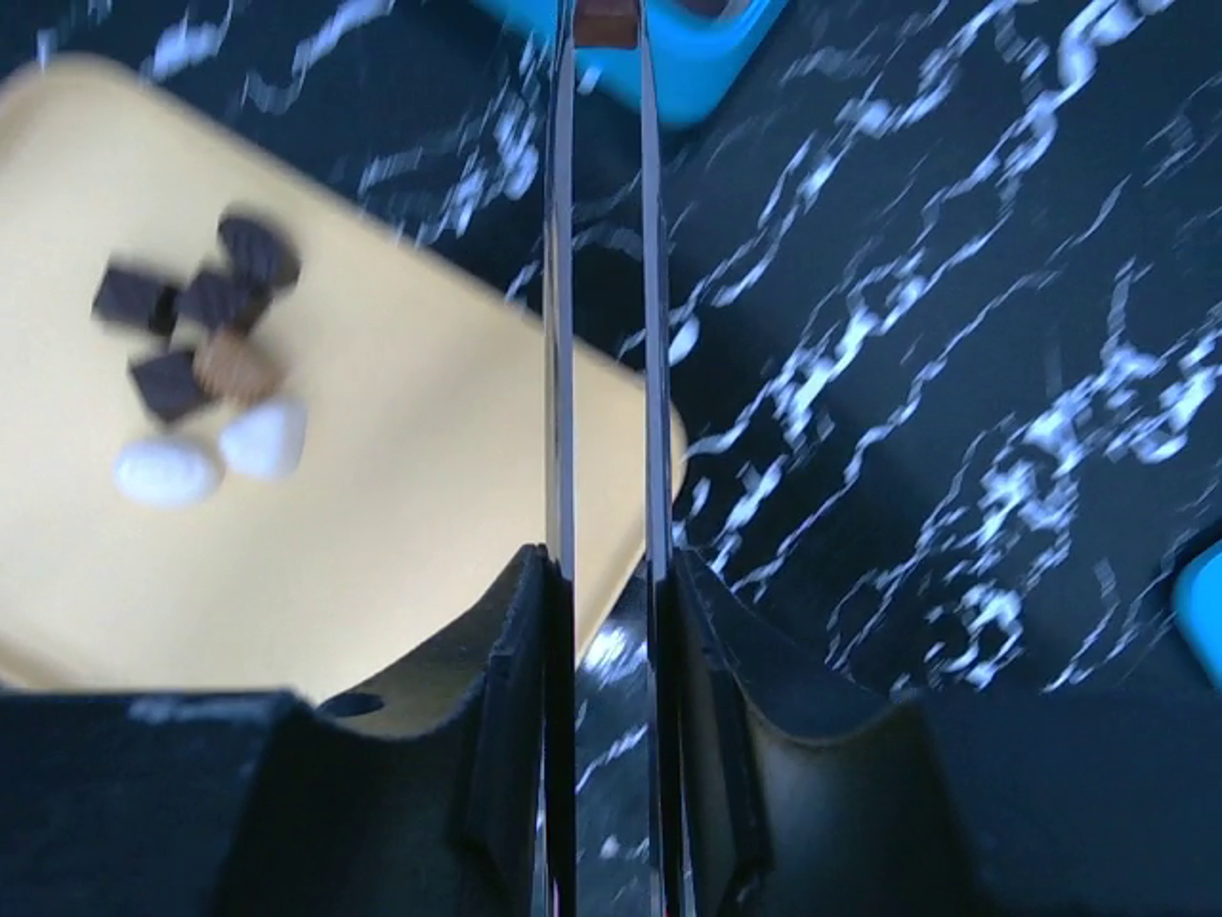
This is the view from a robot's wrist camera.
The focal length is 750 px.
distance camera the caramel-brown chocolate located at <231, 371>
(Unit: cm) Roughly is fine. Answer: 28 centimetres.
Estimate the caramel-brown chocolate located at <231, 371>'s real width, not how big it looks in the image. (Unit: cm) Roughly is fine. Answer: 3 centimetres.
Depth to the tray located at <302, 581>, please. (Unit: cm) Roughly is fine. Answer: 30 centimetres.
